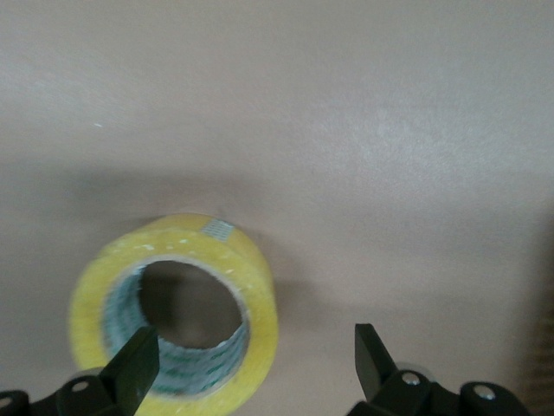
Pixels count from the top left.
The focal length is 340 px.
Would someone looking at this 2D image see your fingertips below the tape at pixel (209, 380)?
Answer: no
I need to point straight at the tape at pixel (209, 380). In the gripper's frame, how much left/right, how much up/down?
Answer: 2.7 cm left, then 3.5 cm down
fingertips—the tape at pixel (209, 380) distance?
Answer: 4.7 cm
